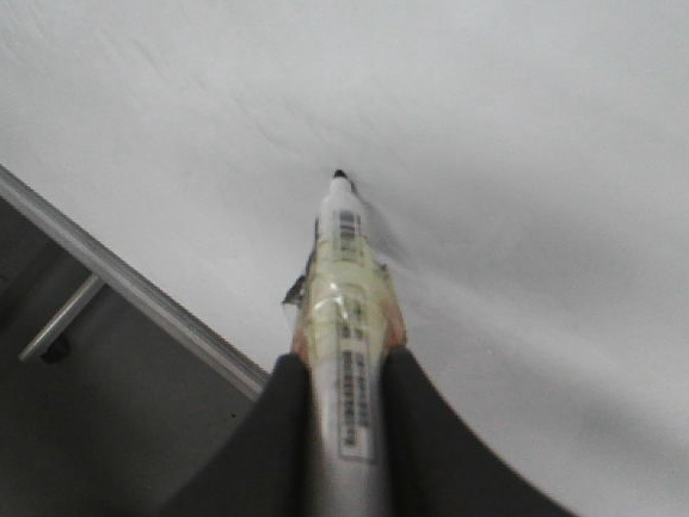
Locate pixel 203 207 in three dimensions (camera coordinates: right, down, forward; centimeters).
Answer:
(-5.5, -2.0, 22.7)

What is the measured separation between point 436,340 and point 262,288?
76 millimetres

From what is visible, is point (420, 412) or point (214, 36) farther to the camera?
point (214, 36)

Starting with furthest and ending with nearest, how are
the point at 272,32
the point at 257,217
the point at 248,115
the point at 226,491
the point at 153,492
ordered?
the point at 153,492 → the point at 257,217 → the point at 248,115 → the point at 272,32 → the point at 226,491

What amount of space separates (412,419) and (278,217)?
0.127 metres

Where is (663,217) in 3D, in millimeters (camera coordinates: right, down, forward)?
(70, -9, 129)

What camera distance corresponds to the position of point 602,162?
0.430 feet

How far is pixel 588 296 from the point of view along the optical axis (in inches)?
5.89

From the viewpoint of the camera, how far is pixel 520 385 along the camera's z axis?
177mm

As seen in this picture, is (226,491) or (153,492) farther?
(153,492)

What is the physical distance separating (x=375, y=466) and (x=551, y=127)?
0.087 m

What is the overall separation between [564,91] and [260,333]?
0.525ft

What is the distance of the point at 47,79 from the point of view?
9.68 inches

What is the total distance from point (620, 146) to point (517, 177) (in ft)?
0.081

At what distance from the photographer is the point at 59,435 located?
1153 millimetres

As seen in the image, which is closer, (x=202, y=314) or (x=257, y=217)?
(x=257, y=217)

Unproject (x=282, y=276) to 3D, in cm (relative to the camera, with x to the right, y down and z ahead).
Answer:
(-2.3, 0.7, 21.9)

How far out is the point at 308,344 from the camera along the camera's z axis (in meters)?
0.116

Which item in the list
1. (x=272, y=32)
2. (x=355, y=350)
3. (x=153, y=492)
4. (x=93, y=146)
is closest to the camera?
(x=355, y=350)

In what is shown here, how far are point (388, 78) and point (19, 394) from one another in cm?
126.8

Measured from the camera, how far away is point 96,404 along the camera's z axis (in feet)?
3.821

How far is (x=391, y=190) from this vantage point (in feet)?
0.557

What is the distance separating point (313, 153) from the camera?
181 millimetres
